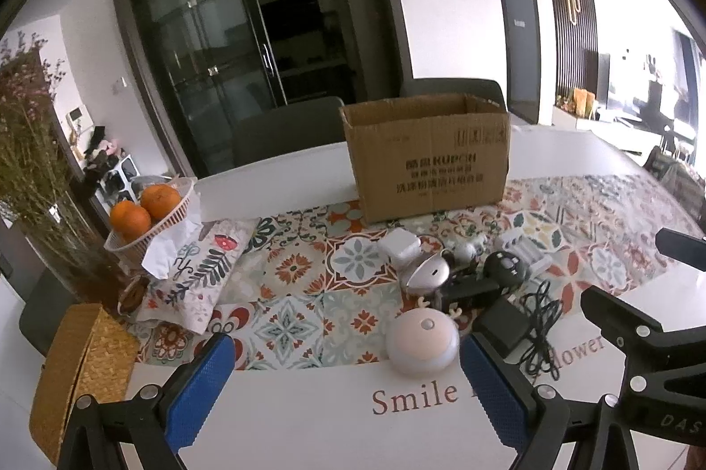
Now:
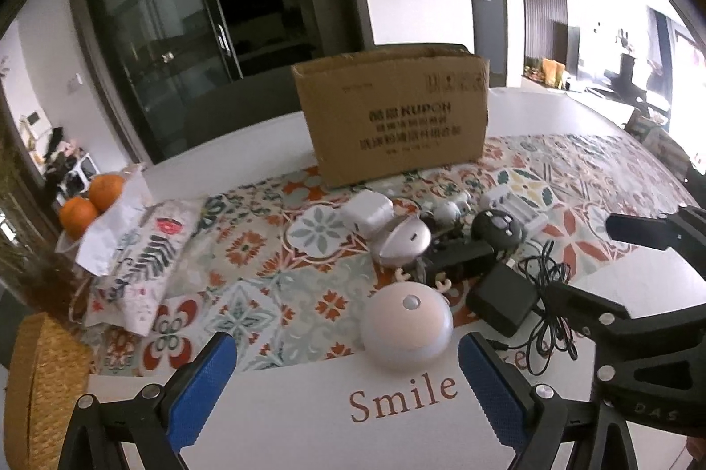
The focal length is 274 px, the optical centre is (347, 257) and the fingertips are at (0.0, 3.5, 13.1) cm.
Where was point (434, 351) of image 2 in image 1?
[442, 364]
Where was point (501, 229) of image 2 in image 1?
[507, 269]
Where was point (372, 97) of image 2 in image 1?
[409, 148]
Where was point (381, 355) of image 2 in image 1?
[400, 363]
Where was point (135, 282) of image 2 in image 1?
[194, 288]
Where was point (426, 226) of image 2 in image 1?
[446, 263]
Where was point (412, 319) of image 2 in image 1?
[427, 337]
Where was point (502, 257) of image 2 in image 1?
[507, 293]
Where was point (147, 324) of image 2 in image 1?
[203, 324]
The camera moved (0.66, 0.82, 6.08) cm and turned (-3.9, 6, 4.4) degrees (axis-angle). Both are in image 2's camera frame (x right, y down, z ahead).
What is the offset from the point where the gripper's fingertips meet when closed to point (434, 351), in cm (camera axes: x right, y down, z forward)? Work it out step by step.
Match in image 1: (442, 364)
Lens distortion: too large to triangulate
Depth by eye ≈ 17.9 cm
Right of the camera ≈ 6.2 cm
Down from the camera ≈ 6.6 cm
Offset = (right, down, depth) − fingertips = (6.2, 6.6, 17.9) − (0.0, 3.5, 13.1) = (6.2, 3.1, 4.8) cm
Between the fingers? no
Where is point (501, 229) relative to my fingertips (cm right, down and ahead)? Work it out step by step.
Match in image 1: (507, 269)
Lens distortion: too large to triangulate
Depth by eye ≈ 23.2 cm
Right of the camera ≈ 14.7 cm
Down from the camera ≈ -2.7 cm
Offset = (right, down, depth) − fingertips = (14.7, -2.7, 23.2) − (0.0, 3.5, 13.1) = (14.7, -6.2, 10.1) cm
Between the fingers? no
